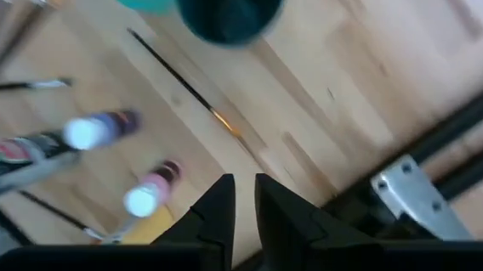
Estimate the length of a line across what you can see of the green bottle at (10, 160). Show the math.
Actual span ≈ 4.7 cm
Edge pixels: (6, 139), (17, 188)
Span in the image = √((17 - 6)² + (188 - 139)²) = 50 px
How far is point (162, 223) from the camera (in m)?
0.353
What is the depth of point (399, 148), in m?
0.311
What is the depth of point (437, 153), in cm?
29.7
